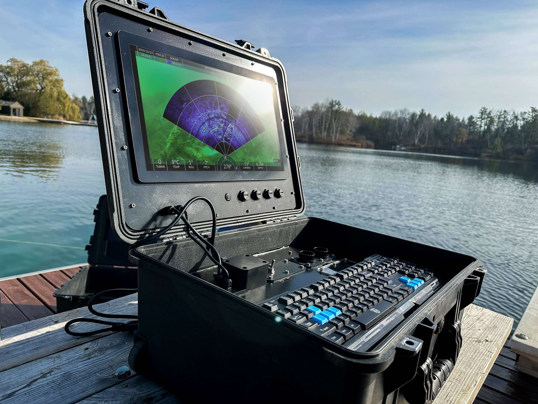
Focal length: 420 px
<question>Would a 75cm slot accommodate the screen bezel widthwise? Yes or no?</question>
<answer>yes</answer>
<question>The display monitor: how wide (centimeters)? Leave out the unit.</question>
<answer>38.9</answer>
